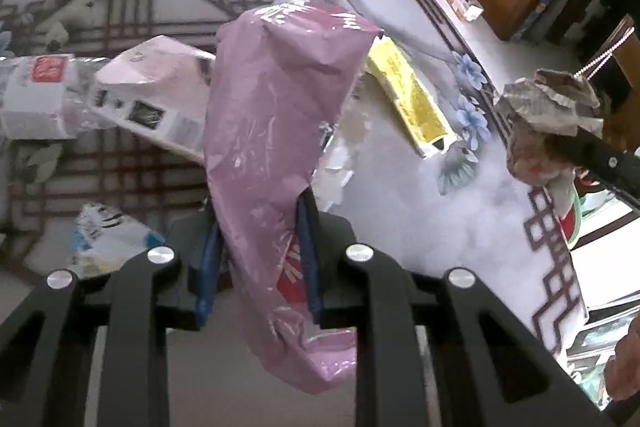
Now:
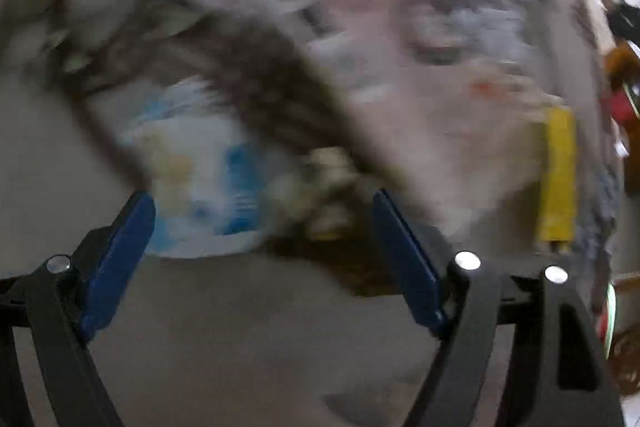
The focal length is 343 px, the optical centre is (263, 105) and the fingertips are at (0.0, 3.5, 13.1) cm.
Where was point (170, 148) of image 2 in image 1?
[105, 263]
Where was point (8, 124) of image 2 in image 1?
out of view
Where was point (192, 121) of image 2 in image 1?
[110, 234]
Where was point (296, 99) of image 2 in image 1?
[168, 170]
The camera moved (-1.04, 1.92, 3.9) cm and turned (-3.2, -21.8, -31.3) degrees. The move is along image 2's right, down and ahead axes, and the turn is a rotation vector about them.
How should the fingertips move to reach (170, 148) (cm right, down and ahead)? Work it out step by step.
Same point in image 1: (105, 263)
Lens distortion: too large to triangulate
Depth ≈ 18.2 cm
Right of the camera ≈ -5.1 cm
Down from the camera ≈ 2.3 cm
Offset = (right, down, depth) − fingertips = (-5.1, 2.3, 18.2) − (0.0, 3.5, 13.1) = (-5.1, -1.2, 5.1) cm
Is that point where the fingertips would close? no
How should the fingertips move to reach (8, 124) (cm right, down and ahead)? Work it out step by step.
Same point in image 1: out of view, so can't triangulate
Depth ≈ 17.0 cm
Right of the camera ≈ -16.0 cm
Down from the camera ≈ 1.2 cm
Offset = (right, down, depth) − fingertips = (-16.0, 1.2, 17.0) − (0.0, 3.5, 13.1) = (-16.0, -2.3, 3.9) cm
Is that point where the fingertips would close? no
